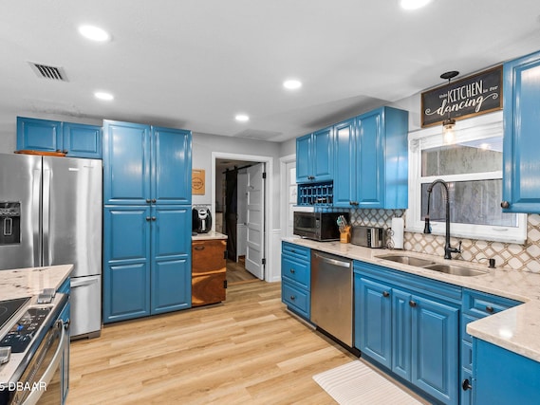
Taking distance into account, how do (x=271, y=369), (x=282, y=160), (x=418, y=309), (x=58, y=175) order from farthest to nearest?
(x=282, y=160)
(x=58, y=175)
(x=271, y=369)
(x=418, y=309)

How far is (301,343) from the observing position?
9.29 ft

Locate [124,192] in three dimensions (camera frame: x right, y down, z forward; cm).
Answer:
(-163, -12, 327)

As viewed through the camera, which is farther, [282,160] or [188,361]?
[282,160]

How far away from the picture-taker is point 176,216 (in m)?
3.54

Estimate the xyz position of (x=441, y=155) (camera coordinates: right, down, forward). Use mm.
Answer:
(1554, -429, 2603)

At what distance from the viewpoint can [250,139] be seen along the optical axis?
472 cm

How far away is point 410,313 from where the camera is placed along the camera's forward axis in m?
2.07

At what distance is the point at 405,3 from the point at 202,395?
276 centimetres

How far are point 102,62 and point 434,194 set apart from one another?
2963 mm

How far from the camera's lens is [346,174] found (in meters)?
3.12

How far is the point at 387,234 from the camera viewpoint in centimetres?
300

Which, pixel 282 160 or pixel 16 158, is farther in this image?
pixel 282 160

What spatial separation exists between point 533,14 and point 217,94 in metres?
2.33

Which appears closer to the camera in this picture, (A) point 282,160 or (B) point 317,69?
(B) point 317,69

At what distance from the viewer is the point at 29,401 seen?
918mm

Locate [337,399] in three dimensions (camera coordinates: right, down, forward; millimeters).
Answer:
(472, 1383, 2024)

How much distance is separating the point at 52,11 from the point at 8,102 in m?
2.03

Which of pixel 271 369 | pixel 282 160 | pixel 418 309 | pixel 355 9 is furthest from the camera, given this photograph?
pixel 282 160

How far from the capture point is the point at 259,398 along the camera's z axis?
205 centimetres

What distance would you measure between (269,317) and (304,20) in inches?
119

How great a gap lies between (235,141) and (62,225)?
2.58m

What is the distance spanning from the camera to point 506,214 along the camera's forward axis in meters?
2.13
